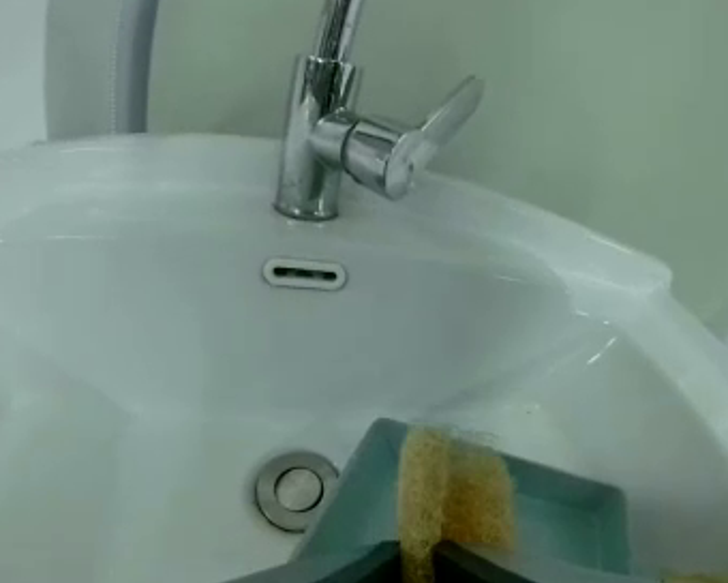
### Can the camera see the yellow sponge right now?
Yep.

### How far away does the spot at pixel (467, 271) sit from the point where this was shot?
24.6 cm.

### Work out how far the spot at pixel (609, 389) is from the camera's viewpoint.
24.5 cm.

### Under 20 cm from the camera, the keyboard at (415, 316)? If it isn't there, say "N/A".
N/A

